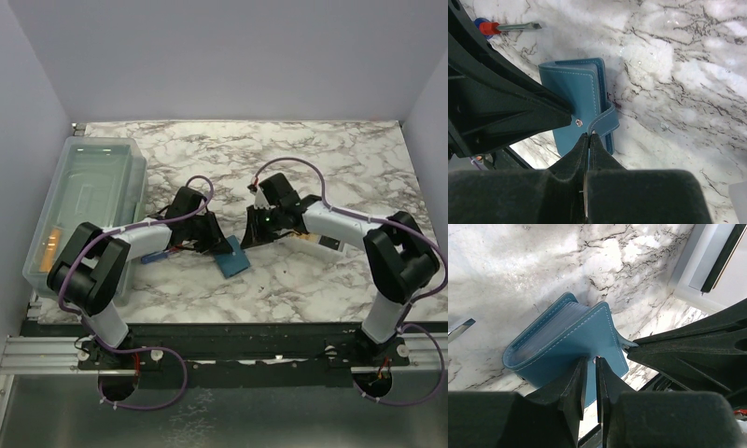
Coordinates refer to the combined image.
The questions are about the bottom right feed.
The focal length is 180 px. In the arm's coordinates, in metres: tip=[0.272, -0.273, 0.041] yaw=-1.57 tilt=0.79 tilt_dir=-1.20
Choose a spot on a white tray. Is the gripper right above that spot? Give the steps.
White tray: pixel (697, 268)
Where the gripper would land: (589, 360)
Gap right in the image ≈ 0.152 m
Gap up in the image ≈ 0.049 m
Image right, in the arm's axes = (cos(yaw), sin(yaw)) = (cos(-1.57), sin(-1.57)) = (0.001, -1.000)
Image up, in the arm's axes = (-sin(yaw), cos(yaw)) = (1.000, 0.001)
Move = gap right × image right + gap up × image up = 0.152 × (0.001, -1.000) + 0.049 × (1.000, 0.001) = (0.049, -0.152) m
Goal = tip + move = (0.272, -0.273) + (0.049, -0.152) = (0.321, -0.425) m
Length of the move = √(0.049² + (-0.152)²) = 0.160 m
Lined up (within 0.02 m)? 0.160 ≥ 0.02, so no
